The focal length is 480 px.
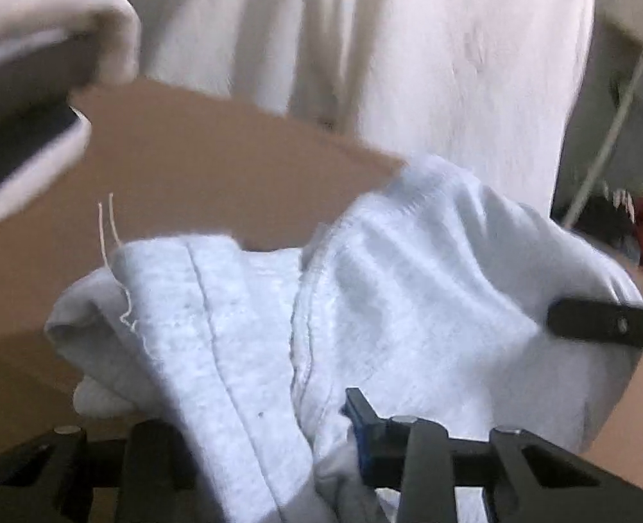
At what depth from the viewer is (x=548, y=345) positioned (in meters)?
0.211

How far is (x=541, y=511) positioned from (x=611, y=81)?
4.095 feet

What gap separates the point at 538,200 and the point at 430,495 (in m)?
0.873

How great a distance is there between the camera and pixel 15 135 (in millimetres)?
254

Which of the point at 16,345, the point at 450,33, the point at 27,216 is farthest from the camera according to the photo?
the point at 450,33

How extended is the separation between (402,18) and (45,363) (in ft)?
2.360

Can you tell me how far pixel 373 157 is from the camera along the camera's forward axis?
600 millimetres

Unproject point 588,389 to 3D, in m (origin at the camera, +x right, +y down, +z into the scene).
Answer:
(0.135, 0.060, 0.207)

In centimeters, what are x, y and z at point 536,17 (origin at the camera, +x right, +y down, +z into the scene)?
(39.3, -44.7, 72.7)

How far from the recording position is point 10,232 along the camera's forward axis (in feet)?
0.889

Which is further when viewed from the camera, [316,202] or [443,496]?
[316,202]

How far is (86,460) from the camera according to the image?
86 millimetres

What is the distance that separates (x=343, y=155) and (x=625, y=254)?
867 millimetres

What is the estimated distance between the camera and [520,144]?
799mm

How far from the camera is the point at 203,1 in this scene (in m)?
0.790

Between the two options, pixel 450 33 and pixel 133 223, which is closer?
pixel 133 223

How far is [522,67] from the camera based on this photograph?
751 millimetres

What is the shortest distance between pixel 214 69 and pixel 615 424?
813mm

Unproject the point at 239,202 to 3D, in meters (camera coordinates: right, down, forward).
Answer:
(-0.067, -0.049, 0.391)

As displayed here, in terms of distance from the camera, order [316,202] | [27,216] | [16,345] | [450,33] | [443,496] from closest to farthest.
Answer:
[443,496] < [16,345] < [27,216] < [316,202] < [450,33]

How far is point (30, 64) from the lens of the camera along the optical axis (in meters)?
0.235

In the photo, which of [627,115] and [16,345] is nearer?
[16,345]

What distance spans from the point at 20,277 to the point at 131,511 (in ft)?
0.766
